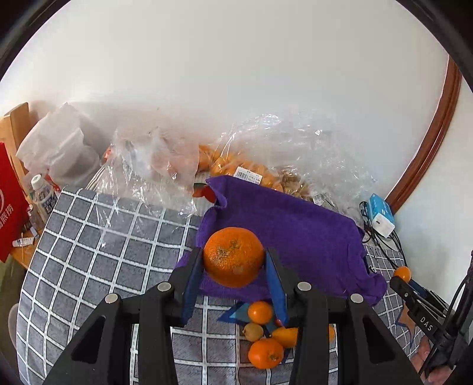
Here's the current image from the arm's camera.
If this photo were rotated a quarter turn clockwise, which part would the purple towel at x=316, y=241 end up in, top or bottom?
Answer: bottom
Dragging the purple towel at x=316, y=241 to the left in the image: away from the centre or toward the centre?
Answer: toward the centre
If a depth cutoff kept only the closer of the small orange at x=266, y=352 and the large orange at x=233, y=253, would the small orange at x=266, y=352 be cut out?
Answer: yes
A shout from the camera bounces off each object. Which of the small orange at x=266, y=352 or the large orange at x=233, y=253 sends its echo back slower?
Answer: the small orange
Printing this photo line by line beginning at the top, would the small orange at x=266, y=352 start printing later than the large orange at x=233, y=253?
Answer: yes
